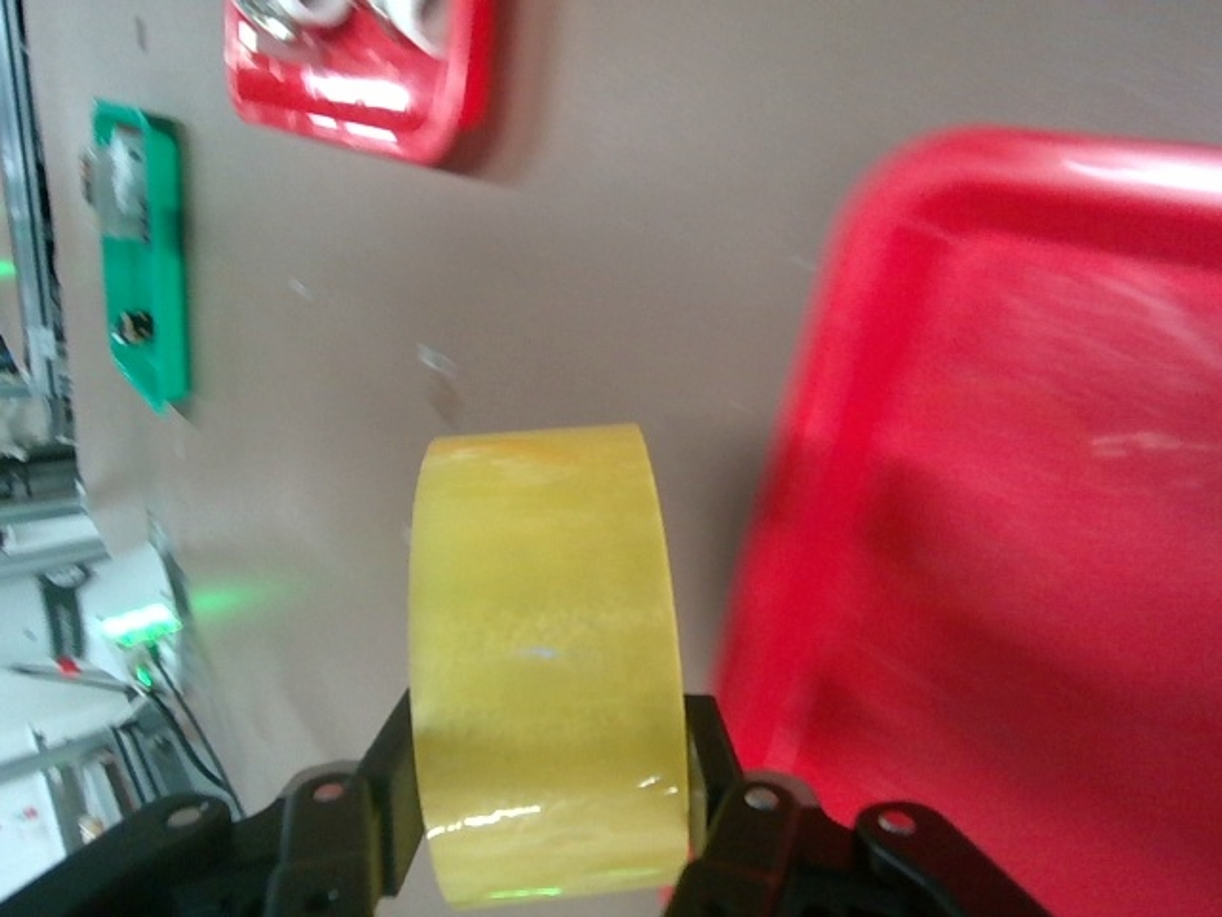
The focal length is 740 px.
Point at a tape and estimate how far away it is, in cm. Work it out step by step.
Position in the image: (548, 726)
Endpoints: (410, 676), (677, 653)
Size in pixels = sqrt((677 - 410)**2 + (676 - 653)**2) = 268 px
Real size ~ 4.8 cm
Depth = focal length * real size / size in pixels = 740 * 4.8 / 268 = 13.3 cm
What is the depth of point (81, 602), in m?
0.975
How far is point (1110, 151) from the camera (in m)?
0.176
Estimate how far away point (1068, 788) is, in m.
0.223
